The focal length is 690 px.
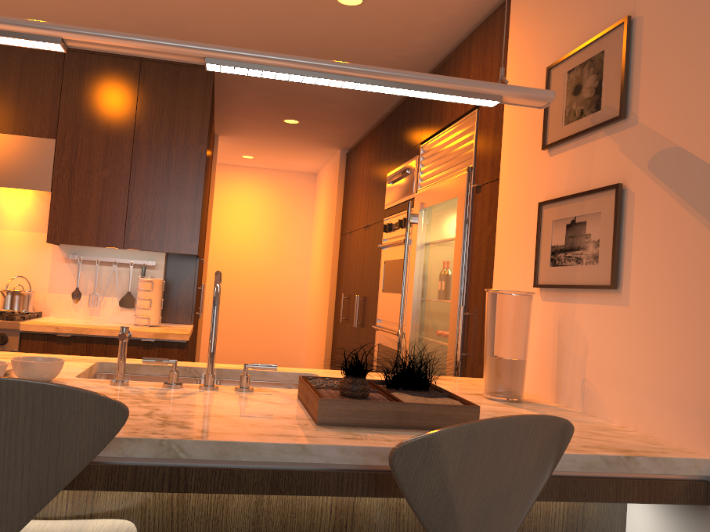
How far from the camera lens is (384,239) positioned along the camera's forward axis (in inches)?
191

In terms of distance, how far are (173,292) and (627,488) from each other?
3625 mm

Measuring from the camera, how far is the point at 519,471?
1149mm

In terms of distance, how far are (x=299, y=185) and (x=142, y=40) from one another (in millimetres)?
6402

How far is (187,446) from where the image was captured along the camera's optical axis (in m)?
1.34

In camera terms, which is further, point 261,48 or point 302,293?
point 302,293

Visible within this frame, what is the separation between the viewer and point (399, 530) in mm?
1727

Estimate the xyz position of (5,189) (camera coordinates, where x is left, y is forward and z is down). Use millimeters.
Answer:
(2208, 4329, -481)

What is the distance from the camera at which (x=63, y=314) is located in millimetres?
4383

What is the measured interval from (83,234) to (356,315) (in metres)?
2.19

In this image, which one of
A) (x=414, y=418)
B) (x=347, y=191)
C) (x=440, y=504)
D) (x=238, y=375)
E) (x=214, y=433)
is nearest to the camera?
(x=440, y=504)

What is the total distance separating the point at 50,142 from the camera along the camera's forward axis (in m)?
4.10

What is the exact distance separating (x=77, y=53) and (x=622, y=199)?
11.3ft

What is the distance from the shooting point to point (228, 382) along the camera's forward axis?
2.47m

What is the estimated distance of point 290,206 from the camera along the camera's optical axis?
324 inches

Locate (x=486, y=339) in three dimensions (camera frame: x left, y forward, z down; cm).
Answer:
(-42, 224, 24)

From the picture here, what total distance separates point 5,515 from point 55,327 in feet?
9.21

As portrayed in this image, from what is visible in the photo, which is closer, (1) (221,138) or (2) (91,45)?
(2) (91,45)

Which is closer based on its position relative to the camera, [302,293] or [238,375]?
[238,375]

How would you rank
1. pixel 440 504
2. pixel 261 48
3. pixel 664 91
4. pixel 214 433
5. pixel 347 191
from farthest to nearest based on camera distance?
pixel 347 191, pixel 261 48, pixel 664 91, pixel 214 433, pixel 440 504

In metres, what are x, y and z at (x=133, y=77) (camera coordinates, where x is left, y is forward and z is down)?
(1.36, 4.20, -1.15)

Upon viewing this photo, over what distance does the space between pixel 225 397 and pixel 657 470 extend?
1061 millimetres

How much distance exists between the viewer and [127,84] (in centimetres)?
419
